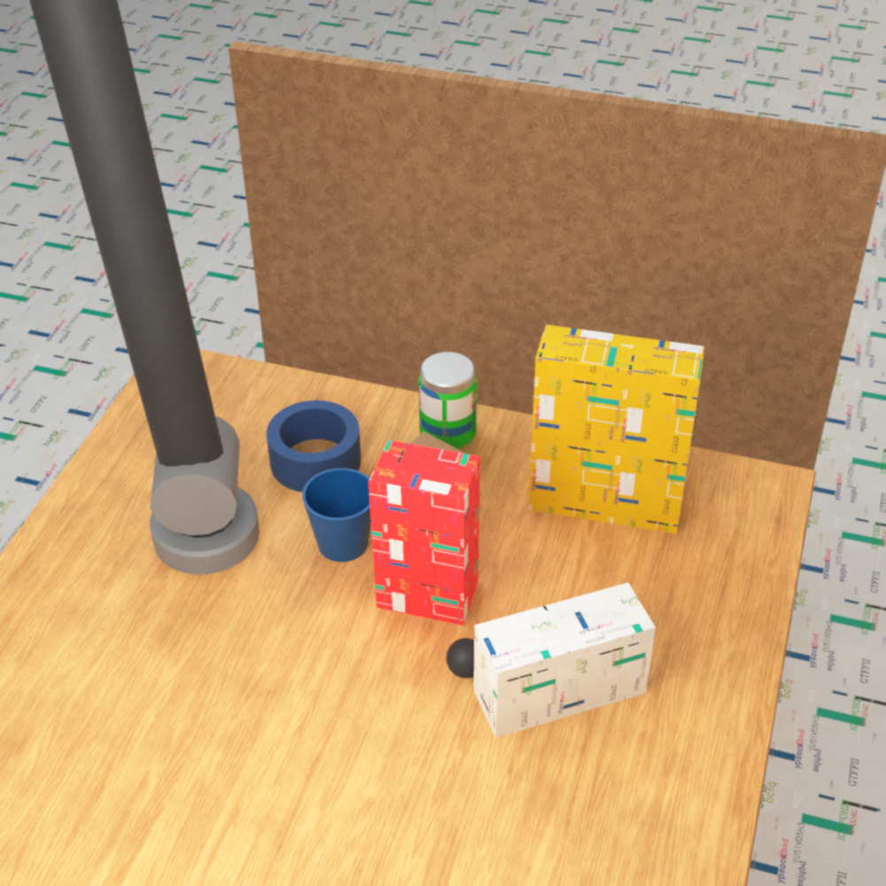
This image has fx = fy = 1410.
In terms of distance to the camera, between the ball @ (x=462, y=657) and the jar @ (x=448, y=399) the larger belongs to the jar.
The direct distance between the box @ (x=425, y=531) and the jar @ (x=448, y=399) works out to 0.26 metres.
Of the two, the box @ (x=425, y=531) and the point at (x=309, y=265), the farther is the point at (x=309, y=265).
